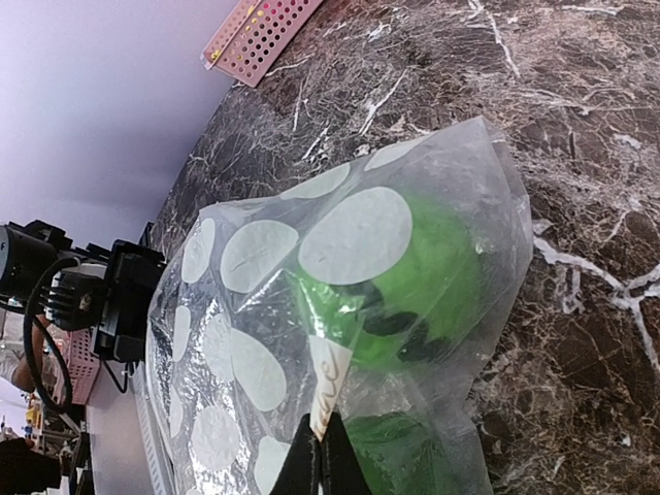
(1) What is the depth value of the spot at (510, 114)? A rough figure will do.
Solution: 7 inches, roughly.
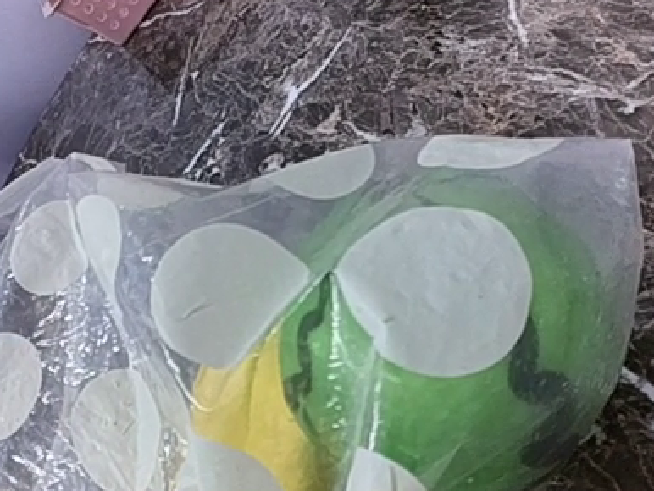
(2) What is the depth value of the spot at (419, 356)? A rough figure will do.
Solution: 3 inches, roughly.
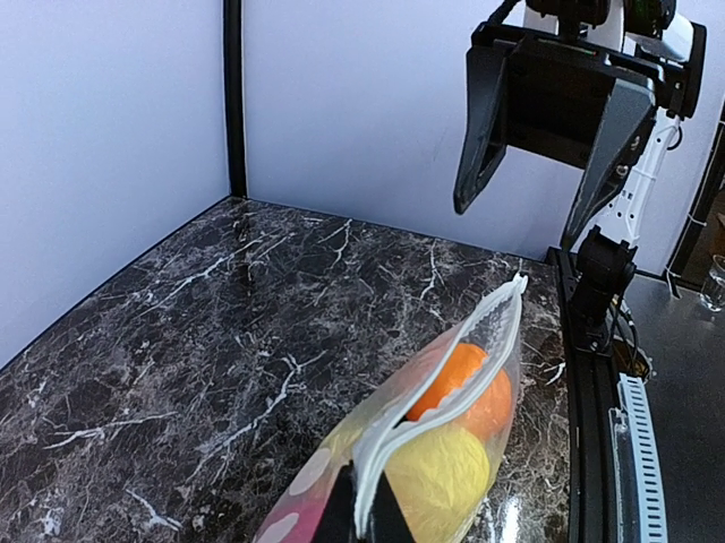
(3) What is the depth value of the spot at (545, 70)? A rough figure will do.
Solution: 6 inches, roughly.
